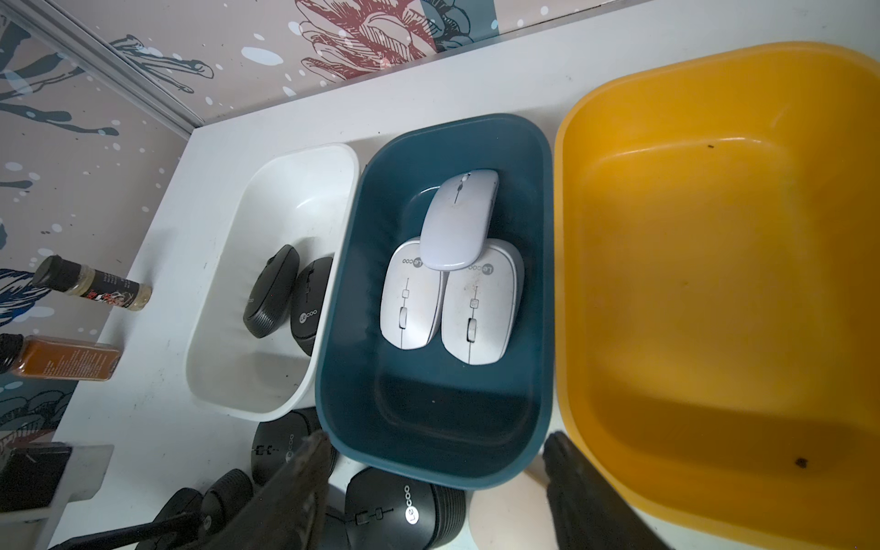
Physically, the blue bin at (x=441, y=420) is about two hundred forty-seven millimetres in length.
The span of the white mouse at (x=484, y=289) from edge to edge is fifty-eight millimetres.
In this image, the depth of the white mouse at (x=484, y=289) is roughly two hundred thirty-seven millimetres.
